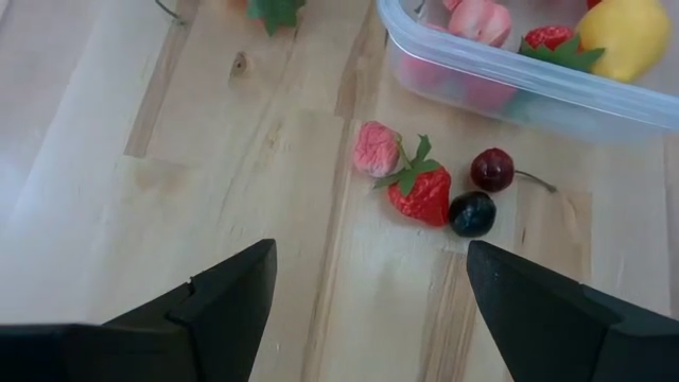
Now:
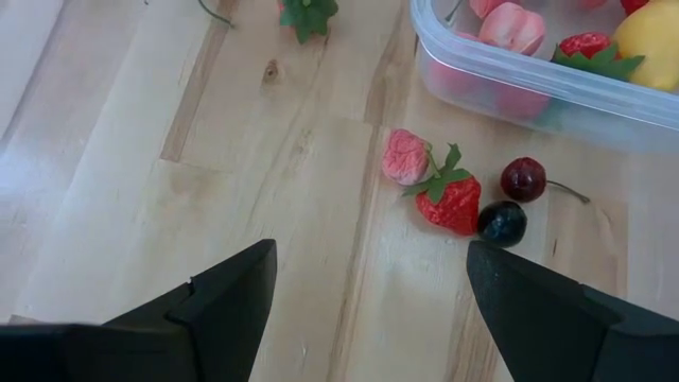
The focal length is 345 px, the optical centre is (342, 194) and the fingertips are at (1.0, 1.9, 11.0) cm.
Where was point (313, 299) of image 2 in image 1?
[286, 294]
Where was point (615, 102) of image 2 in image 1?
[579, 93]
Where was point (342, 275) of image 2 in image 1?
[315, 269]
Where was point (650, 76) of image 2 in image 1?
[610, 68]
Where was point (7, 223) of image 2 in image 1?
out of view
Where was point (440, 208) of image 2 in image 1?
[411, 199]
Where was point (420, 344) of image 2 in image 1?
[394, 336]
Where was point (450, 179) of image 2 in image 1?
[420, 171]
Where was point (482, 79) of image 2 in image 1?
[450, 70]
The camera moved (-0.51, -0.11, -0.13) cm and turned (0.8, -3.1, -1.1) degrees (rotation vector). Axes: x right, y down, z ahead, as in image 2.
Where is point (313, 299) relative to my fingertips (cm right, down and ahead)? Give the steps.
In image 1: (286, 294)
Lens distortion: small
Corrected for the turn = (286, 294) rotated by (-0.8, 3.1, 1.1) degrees = (303, 298)
Parallax in x = 303 - 313 = -10 px
Pixels from centre = 303 - 342 = -39 px
Depth = (focal length * move right - pixels from centre * move ahead) / parallax = (345 * (-0.51) - (-39) * (-0.13)) / (-10) = (-175.95 - 5.07) / (-10) = -181.02 / (-10) = 18.1 cm
Right of the camera = (x - centre x) * depth / focal length = (313 - 342) * 18.1 / 345 = -1.5 cm
Down from the camera = (y - centre y) * depth / focal length = (299 - 194) * 18.1 / 345 = 5.5 cm
From the fingertips = (right, down, depth) - fingertips = (-1.5, 5.5, 18.1) - (1.0, 1.9, 11.0) = (-2.5, 3.6, 7.1) cm
Between the fingers? no
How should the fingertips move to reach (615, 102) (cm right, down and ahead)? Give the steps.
In image 1: (579, 93)
Lens distortion: small
Corrected for the turn = (579, 93) rotated by (-0.8, 3.1, 1.1) degrees = (608, 99)
Parallax in x = 608 - 615 = -7 px, too small to triangulate
Depth by eye ≈ 13.5 cm
Right of the camera ≈ 10.9 cm
Down from the camera ≈ -3.7 cm
From the fingertips = (right, down, depth) - fingertips = (10.9, -3.7, 13.5) - (1.0, 1.9, 11.0) = (9.9, -5.6, 2.5) cm
Between the fingers? no
